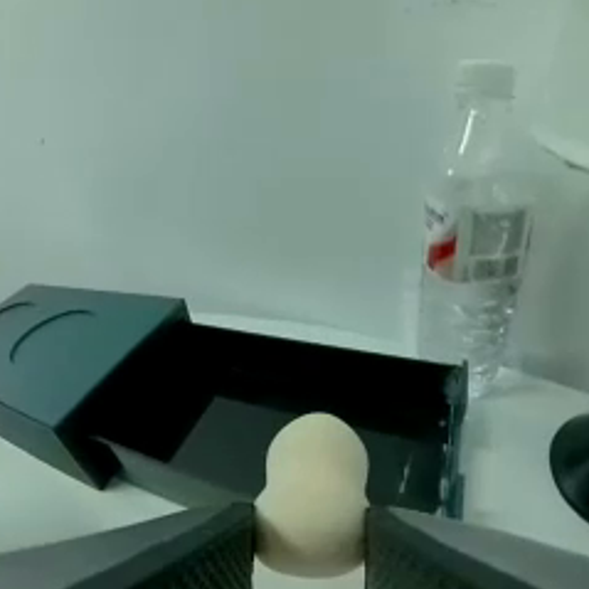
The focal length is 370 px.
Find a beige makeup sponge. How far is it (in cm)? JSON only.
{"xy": [316, 489], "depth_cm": 11.6}
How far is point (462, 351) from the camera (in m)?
0.246
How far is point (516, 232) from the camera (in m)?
0.193
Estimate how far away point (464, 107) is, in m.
0.180
